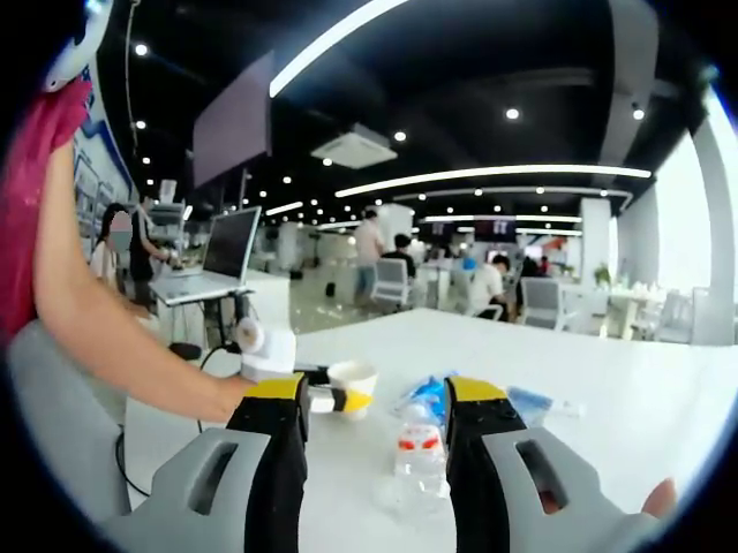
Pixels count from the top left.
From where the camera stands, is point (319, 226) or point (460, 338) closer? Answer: Point (460, 338)
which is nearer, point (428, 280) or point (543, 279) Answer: Point (543, 279)
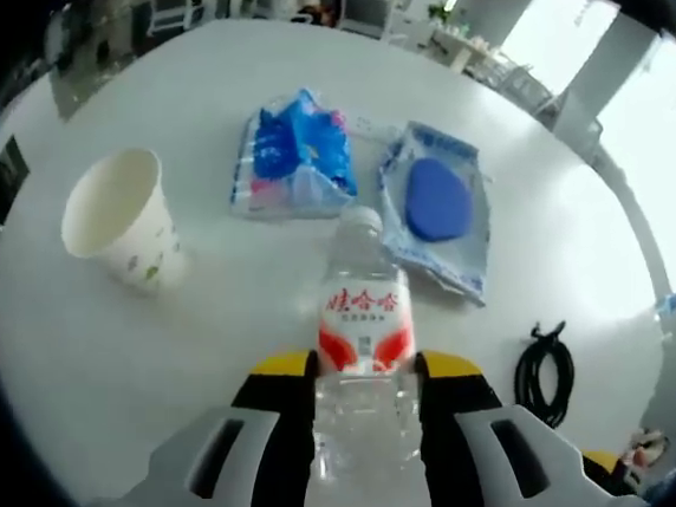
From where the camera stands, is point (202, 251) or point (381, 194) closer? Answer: Point (202, 251)
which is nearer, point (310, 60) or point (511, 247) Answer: Point (511, 247)
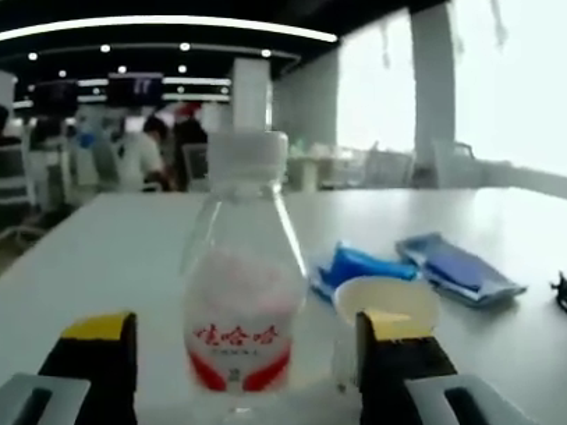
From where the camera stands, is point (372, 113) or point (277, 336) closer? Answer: Point (277, 336)
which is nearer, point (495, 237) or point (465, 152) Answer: Point (495, 237)
